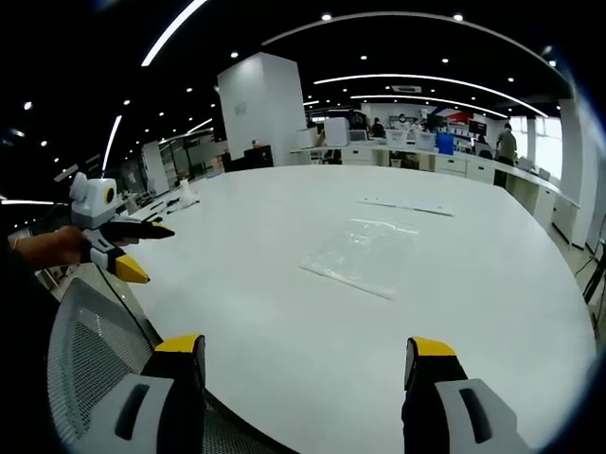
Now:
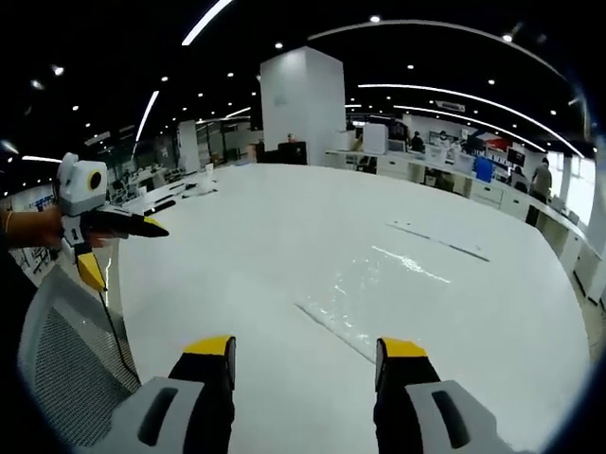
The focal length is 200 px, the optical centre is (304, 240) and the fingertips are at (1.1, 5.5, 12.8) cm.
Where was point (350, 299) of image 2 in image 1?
[341, 256]
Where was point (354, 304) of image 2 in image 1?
[345, 258]
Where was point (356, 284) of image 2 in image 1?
[342, 246]
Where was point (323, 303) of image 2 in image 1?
[321, 262]
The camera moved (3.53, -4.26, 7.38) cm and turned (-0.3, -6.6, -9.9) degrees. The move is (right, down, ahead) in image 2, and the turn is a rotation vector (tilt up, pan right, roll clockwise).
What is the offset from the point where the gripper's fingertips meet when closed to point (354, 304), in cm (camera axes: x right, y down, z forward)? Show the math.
In image 1: (345, 258)
Lens distortion: small
With the camera's turn undone = (345, 258) rotated by (0.3, 6.6, 9.9) degrees = (366, 266)
Shift in y = 266 - 304 = -38 px
Pixels from centre = 266 - 240 = 26 px
Depth = (focal length * move down - pixels from centre * move ahead) / shift = (200 * (-4.26) - 26 * 7.38) / (-38) = (-852 - 191.88) / (-38) = -1043.88 / (-38) = 27.5 cm
Right of the camera ~ 7.3 cm
Down from the camera ~ 9.3 cm
Offset = (right, down, depth) - fingertips = (7.3, 9.3, 27.5) - (1.1, 5.5, 12.8) = (6.2, 3.8, 14.7) cm
Between the fingers? no
